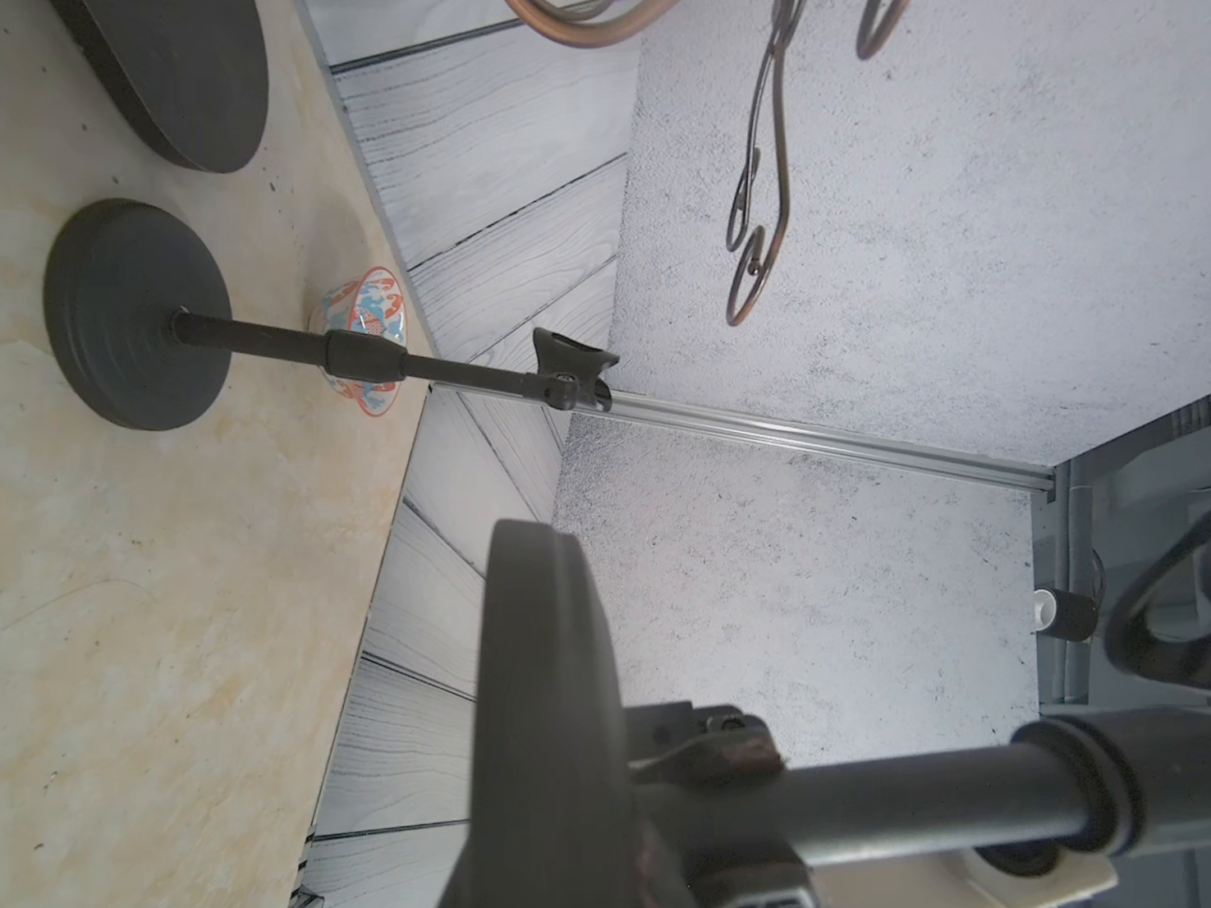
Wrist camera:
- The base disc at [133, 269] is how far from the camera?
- Approximately 28.8cm.
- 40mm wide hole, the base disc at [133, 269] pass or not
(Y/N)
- N.
